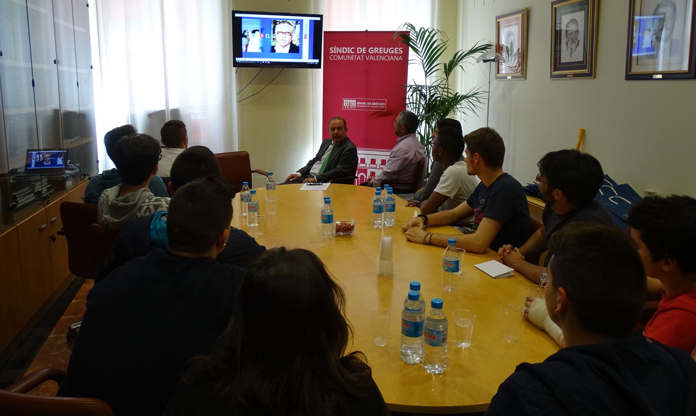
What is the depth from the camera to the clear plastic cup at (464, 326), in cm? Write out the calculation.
Edges: (464, 309), (464, 348)
Actual size across the line of sight ≈ 12.4 cm
Apparent size = 348 - 309 = 39 px
Focal length ≈ 520 px
Distance = focal length × actual size / apparent size = 520 × 12.4 / 39 = 165.3 cm
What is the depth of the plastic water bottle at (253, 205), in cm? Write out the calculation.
Edges: (252, 189), (252, 227)
Actual size across the line of sight ≈ 23.2 cm
Apparent size = 227 - 189 = 38 px
Distance = focal length × actual size / apparent size = 520 × 23.2 / 38 = 317.5 cm
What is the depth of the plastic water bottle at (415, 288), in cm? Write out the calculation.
Edges: (411, 281), (425, 311)
Actual size across the line of sight ≈ 11.3 cm
Apparent size = √((425 - 411)² + (311 - 281)²) = 33 px
Distance = focal length × actual size / apparent size = 520 × 11.3 / 33 = 178.1 cm
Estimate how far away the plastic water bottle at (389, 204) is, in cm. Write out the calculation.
Edges: (389, 186), (389, 226)
Actual size across the line of sight ≈ 25.1 cm
Apparent size = 226 - 186 = 40 px
Distance = focal length × actual size / apparent size = 520 × 25.1 / 40 = 326.3 cm
